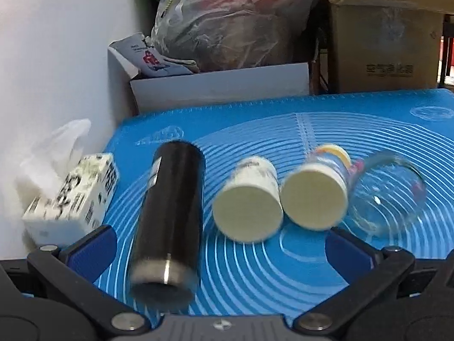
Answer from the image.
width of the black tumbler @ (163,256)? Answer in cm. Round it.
6cm
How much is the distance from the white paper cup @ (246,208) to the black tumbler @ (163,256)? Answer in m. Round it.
0.10m
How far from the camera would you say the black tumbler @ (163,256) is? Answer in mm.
250mm
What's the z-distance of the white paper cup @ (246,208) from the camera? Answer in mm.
305mm
